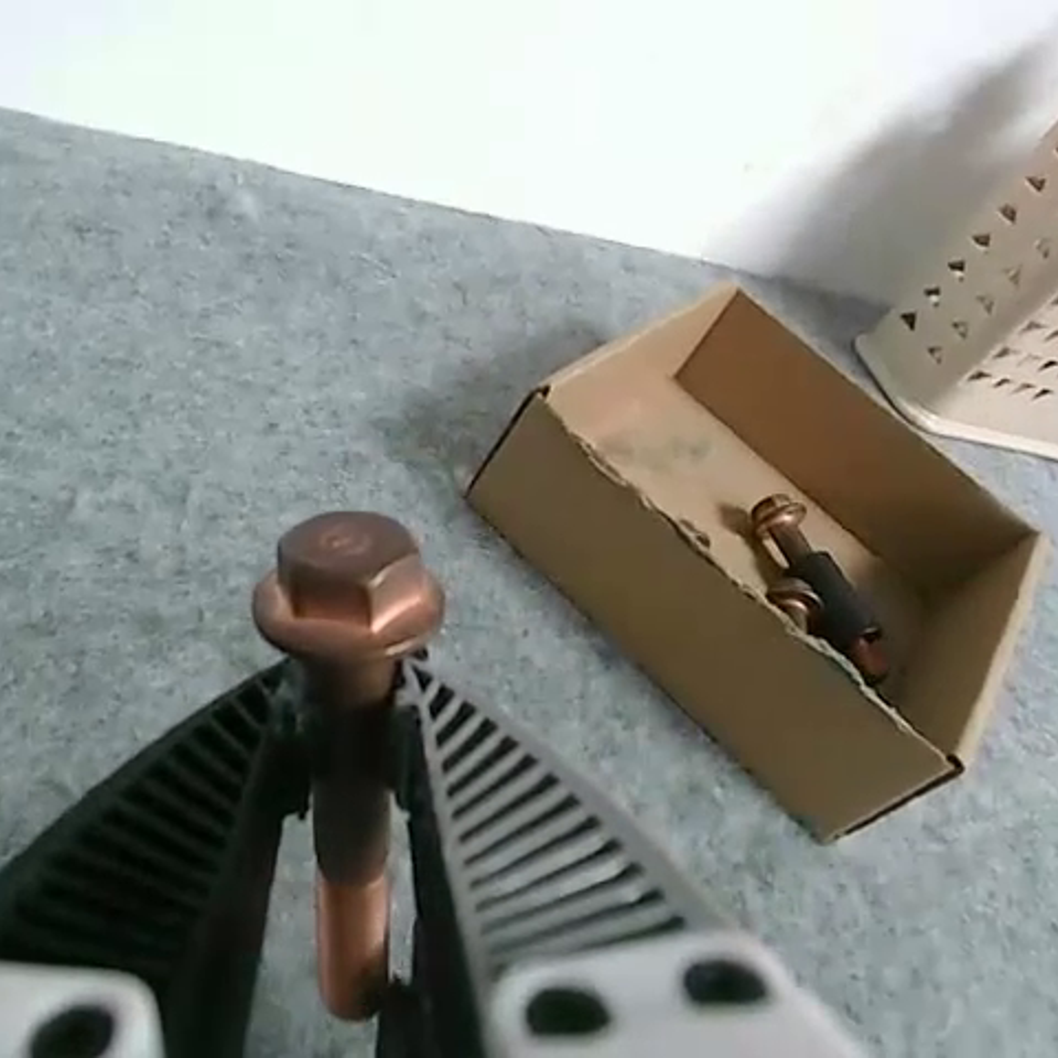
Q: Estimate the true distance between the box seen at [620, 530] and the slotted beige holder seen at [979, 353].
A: 295 mm.
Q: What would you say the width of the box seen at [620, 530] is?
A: 152 mm.
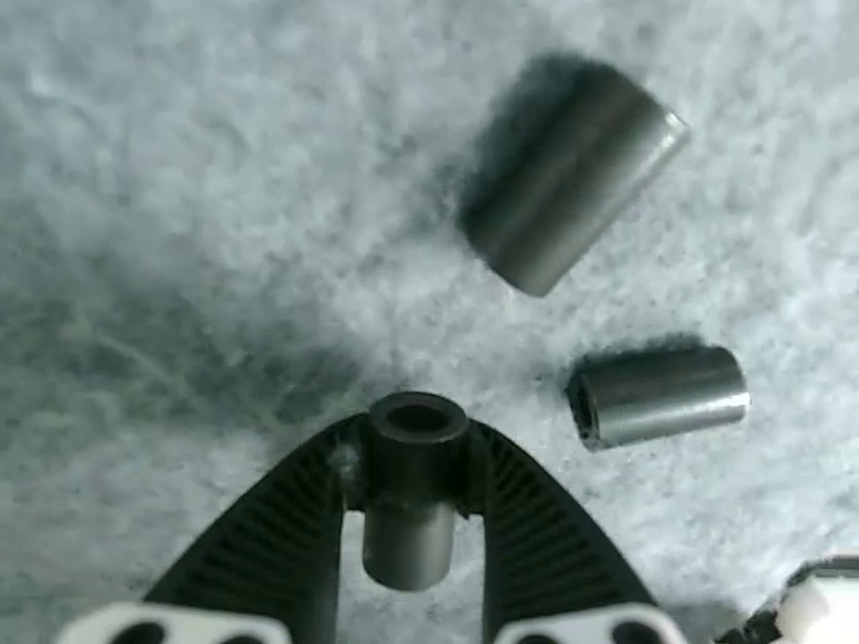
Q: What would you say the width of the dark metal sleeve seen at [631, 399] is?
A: 18 mm.
